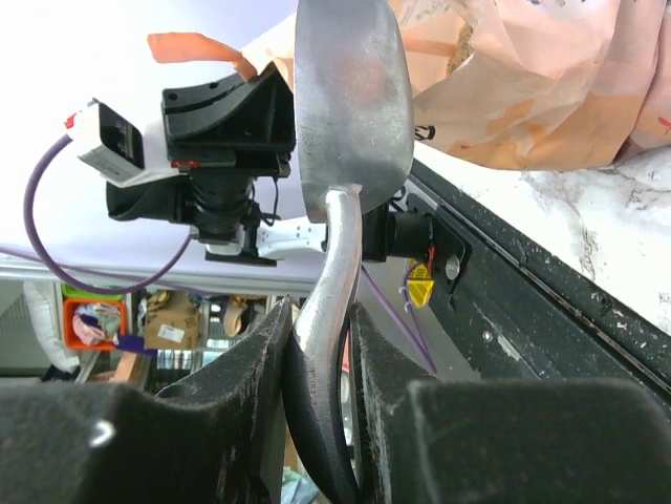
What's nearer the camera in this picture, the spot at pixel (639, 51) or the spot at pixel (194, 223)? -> the spot at pixel (639, 51)
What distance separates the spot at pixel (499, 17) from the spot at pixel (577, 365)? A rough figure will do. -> 26 cm
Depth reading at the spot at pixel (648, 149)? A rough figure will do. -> 27 cm
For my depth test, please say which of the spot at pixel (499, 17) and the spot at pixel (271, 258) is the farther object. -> the spot at pixel (271, 258)
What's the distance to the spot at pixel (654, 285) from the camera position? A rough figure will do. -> 27 cm
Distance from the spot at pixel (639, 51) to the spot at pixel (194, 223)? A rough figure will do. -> 37 cm
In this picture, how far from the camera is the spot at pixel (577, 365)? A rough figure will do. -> 32 cm
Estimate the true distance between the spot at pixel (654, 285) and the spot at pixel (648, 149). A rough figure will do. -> 9 cm
